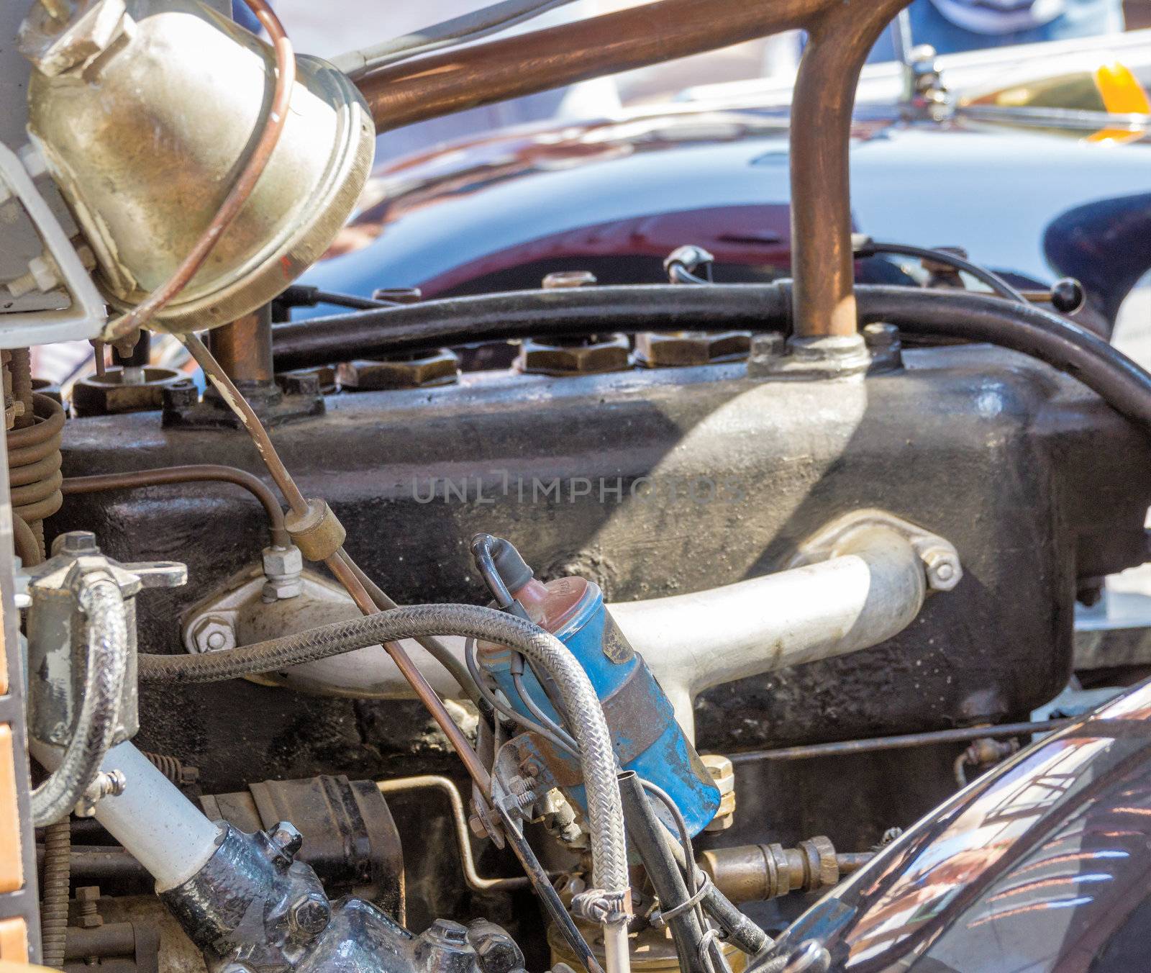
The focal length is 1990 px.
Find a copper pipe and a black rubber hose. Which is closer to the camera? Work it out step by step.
Copper pipe: pixel (339, 558), depth ~ 95.0 cm
Black rubber hose: pixel (521, 322), depth ~ 121.7 cm
Depths: 95.0 < 121.7
Closer to the camera: copper pipe
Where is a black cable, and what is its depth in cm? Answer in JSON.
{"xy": [939, 258], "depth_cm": 137.4}
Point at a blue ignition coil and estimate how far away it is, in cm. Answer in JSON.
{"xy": [606, 675], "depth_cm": 91.8}
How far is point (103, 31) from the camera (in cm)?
73.0
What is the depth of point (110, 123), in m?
0.746
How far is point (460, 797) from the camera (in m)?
1.106
